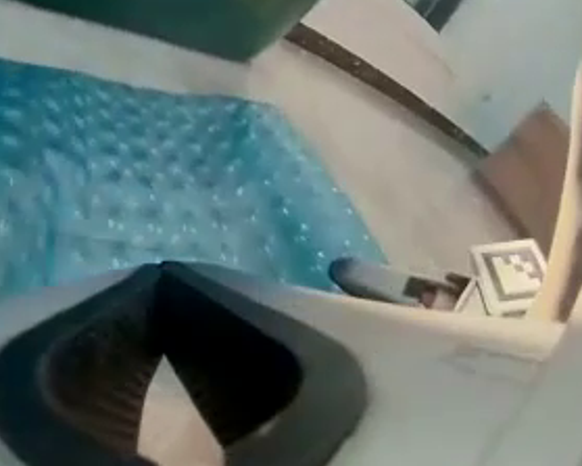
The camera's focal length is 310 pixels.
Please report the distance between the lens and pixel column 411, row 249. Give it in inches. 28.0 in
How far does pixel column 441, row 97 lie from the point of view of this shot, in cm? 197.9 cm
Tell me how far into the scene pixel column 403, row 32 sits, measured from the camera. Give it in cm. 141.8 cm
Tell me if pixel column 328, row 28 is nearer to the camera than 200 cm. Yep
